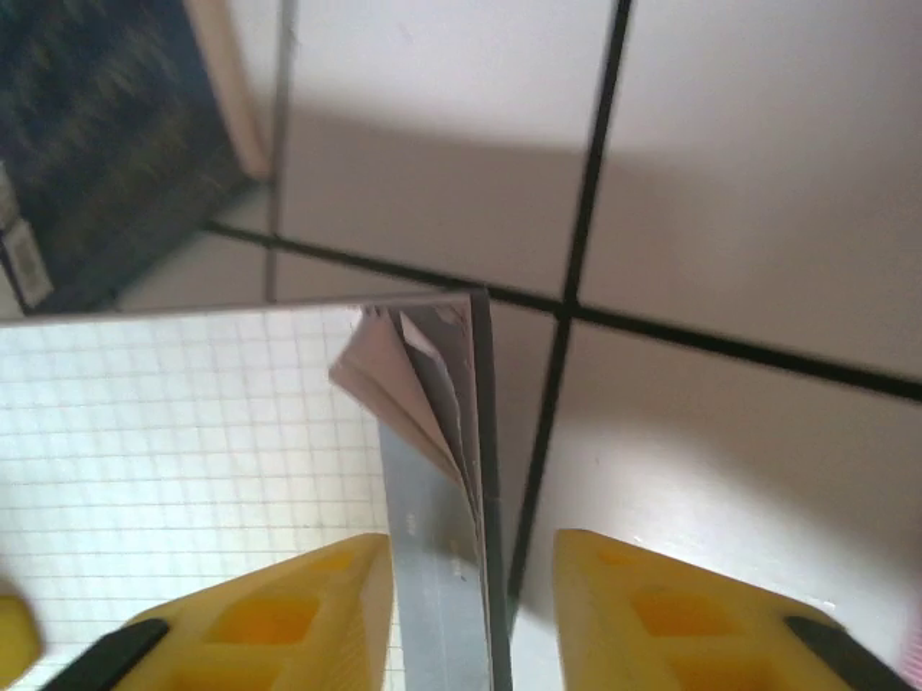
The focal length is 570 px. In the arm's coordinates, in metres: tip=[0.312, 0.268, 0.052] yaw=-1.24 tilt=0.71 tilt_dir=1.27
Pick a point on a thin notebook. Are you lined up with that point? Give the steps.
Thin notebook: pixel (188, 475)
Going straight down, the gripper lands at: (574, 496)
Offset right in the picture ≈ -0.041 m
Offset up in the picture ≈ 0.014 m
Picture right, in the arm's axes = (cos(yaw), sin(yaw)) = (cos(-1.24), sin(-1.24)) = (0.325, -0.946)
Picture up, in the arm's axes = (-sin(yaw), cos(yaw)) = (0.946, 0.325)
Move = offset right * picture right + offset up * picture up = -0.041 * (0.325, -0.946) + 0.014 * (0.946, 0.325) = (0.000, 0.043) m
Goal = tip + move = (0.312, 0.268) + (0.000, 0.043) = (0.312, 0.311) m
Distance to move = sqrt(0.000^2 + 0.043^2) = 0.043 m
Lined up (within 0.02 m)? 0.043 >= 0.02, so no
